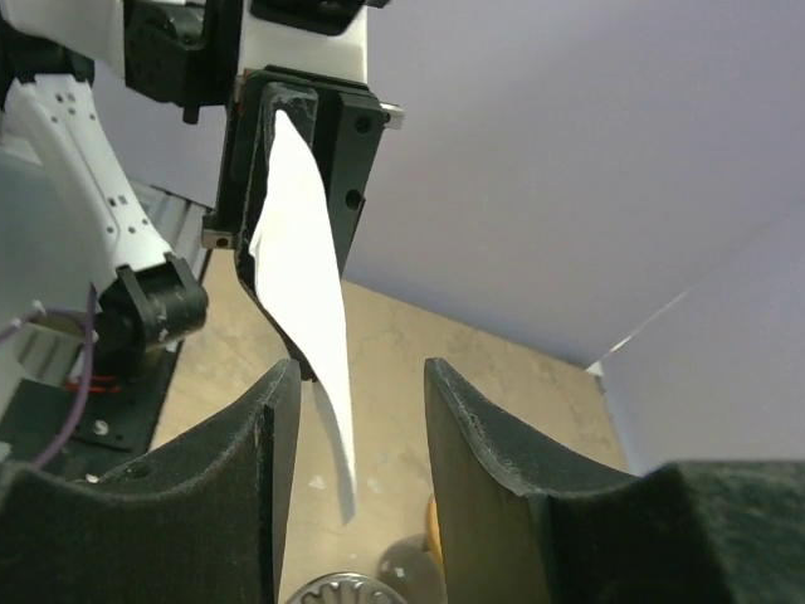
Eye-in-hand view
What's the sideways correction so the jaws line up with the paper at (x=292, y=244)?
Left by 2.6 cm.
Let me know the depth of the paper at (x=292, y=244).
20.4 cm.
